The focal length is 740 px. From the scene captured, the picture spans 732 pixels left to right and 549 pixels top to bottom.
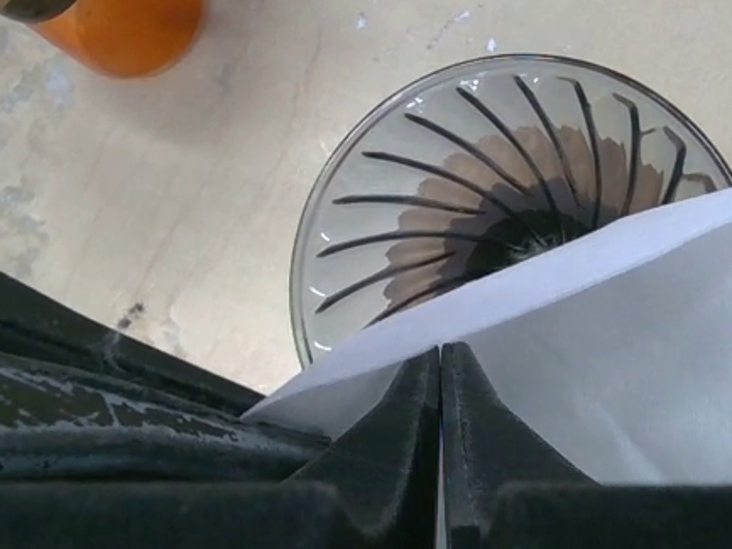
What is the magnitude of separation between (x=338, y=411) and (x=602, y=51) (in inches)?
11.39

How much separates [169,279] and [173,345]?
0.123 feet

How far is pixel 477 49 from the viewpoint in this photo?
0.368m

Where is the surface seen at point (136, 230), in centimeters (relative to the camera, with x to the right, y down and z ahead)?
(-13.0, -2.5, 43.9)

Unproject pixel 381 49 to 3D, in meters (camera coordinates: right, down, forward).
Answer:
(0.009, -0.117, 0.386)

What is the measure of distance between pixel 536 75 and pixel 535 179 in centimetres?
3.8

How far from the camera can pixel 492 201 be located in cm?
20.6

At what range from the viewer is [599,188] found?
0.189 metres

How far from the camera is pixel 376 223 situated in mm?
192

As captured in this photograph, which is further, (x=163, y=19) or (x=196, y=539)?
(x=163, y=19)

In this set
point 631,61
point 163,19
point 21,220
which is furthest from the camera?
point 21,220

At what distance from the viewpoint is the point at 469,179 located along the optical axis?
0.197 m

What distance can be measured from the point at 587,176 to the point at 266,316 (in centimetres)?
25.4

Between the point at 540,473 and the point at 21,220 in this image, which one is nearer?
the point at 540,473

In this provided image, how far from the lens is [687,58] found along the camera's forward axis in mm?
333

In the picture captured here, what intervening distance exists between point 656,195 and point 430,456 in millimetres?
111

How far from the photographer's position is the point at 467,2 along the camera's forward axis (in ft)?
1.213

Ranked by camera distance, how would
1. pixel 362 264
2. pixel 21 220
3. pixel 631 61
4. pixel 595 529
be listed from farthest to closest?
1. pixel 21 220
2. pixel 631 61
3. pixel 362 264
4. pixel 595 529

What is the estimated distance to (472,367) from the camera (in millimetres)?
124

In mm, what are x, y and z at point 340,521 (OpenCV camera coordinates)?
(-1, 13, 38)

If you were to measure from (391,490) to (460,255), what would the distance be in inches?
5.55

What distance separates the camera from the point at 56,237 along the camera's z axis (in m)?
0.458

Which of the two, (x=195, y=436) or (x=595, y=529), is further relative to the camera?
(x=195, y=436)
